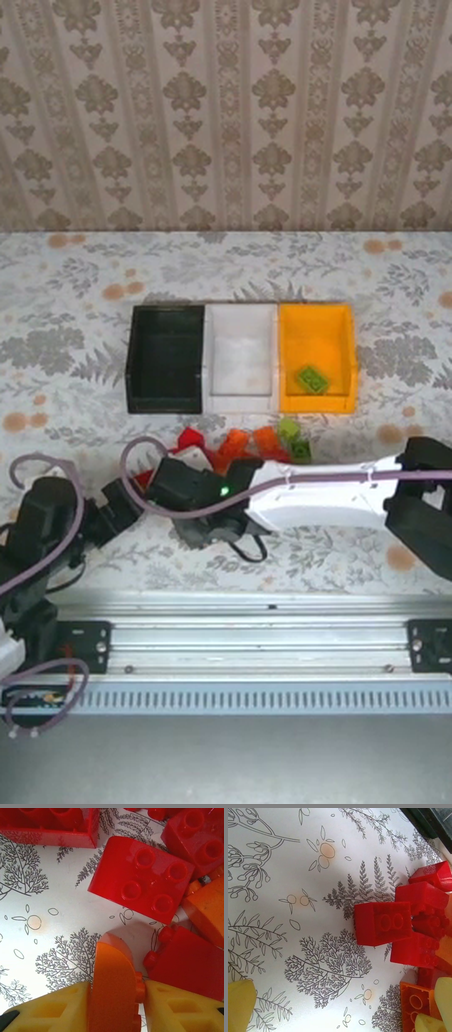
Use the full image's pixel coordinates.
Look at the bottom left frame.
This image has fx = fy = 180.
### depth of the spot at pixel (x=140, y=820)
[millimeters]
104 millimeters

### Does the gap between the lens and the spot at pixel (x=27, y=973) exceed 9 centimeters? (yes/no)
yes

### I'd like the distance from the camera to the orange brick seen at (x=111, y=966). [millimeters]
78 millimeters

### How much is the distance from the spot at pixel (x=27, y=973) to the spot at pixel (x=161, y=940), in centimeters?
8 centimeters

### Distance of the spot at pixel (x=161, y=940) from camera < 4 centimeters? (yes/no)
no

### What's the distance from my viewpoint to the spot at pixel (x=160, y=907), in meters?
0.08 meters

